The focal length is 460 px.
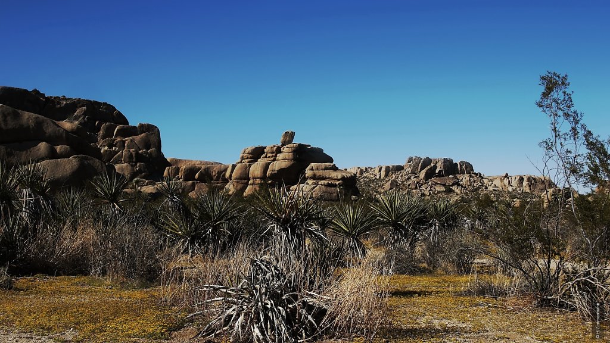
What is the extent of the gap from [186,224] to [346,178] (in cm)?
2559

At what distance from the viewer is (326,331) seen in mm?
7320

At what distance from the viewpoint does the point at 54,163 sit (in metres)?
28.3

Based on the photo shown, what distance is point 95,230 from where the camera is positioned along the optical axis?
15.6 m

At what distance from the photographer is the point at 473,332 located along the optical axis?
7582 mm

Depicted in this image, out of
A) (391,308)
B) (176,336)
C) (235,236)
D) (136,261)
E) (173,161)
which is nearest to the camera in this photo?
(176,336)

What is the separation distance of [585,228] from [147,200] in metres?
20.1

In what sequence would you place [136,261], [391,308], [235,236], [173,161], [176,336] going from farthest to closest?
[173,161], [235,236], [136,261], [391,308], [176,336]

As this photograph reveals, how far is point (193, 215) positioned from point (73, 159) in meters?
15.9

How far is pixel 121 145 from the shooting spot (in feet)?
177

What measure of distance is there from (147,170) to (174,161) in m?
7.25

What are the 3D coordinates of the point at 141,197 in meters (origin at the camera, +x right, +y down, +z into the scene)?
(-8.81, 1.43, 24.62)

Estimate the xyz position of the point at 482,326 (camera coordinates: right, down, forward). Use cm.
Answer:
(308, 270, 796)

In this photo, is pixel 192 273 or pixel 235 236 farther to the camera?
pixel 235 236

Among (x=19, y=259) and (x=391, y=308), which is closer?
(x=391, y=308)

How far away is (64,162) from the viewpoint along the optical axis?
28.6m

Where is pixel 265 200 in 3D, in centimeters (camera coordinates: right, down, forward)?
(-107, 79, 1249)

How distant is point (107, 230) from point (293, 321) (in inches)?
409

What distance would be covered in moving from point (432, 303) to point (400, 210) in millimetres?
7395

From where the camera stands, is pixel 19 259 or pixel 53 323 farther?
pixel 19 259

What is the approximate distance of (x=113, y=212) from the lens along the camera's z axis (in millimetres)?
18578

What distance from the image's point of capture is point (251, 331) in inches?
273

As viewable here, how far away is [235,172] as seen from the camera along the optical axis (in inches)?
1886
